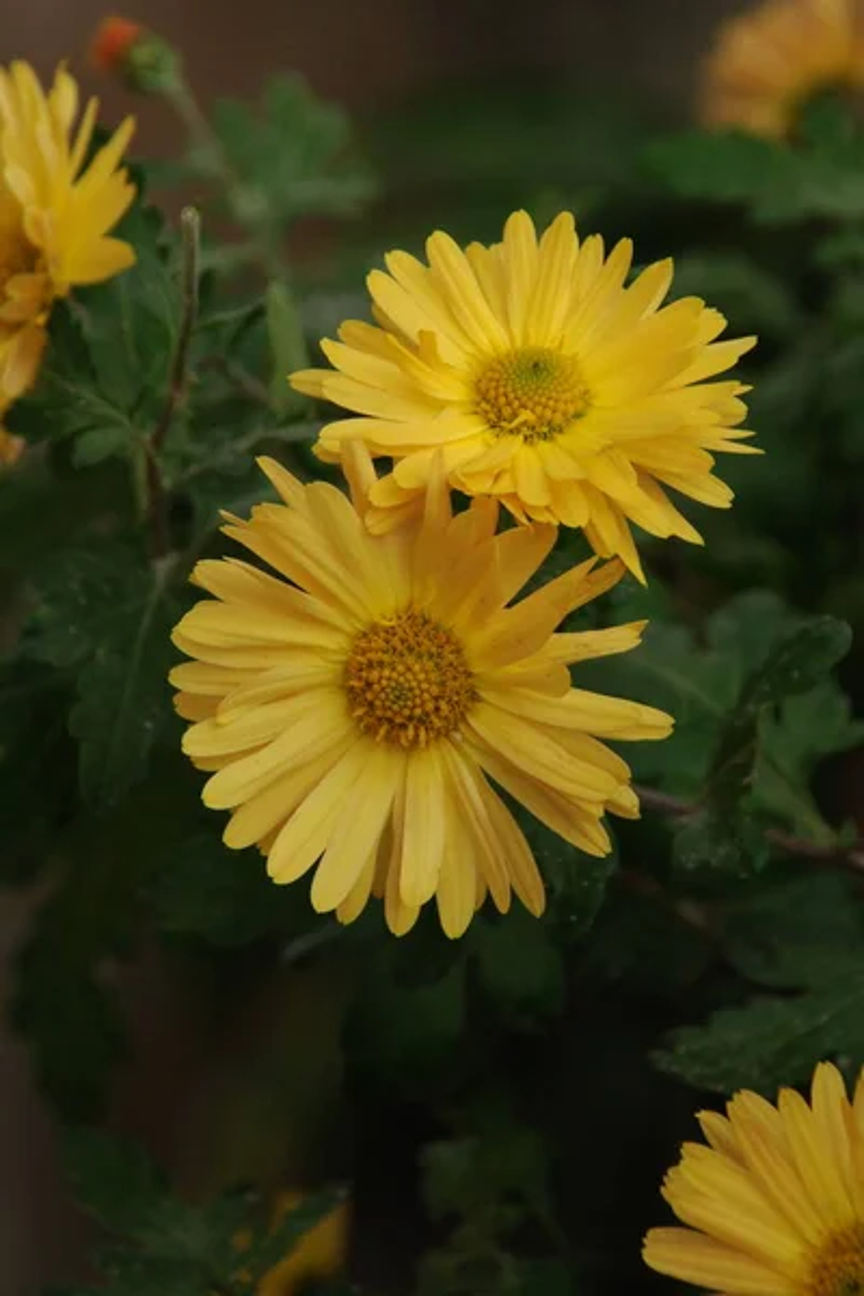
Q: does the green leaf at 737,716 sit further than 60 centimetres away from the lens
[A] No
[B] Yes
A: [A] No
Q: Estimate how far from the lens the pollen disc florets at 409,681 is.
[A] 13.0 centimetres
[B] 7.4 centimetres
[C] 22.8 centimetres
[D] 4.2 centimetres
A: [C] 22.8 centimetres
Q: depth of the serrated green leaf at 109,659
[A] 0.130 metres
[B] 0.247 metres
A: [B] 0.247 metres
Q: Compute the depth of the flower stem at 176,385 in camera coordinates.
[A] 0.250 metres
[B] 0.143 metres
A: [A] 0.250 metres
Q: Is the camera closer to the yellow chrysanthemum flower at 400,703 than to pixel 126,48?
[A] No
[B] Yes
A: [B] Yes
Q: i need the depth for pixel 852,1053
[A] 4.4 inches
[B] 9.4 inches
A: [B] 9.4 inches
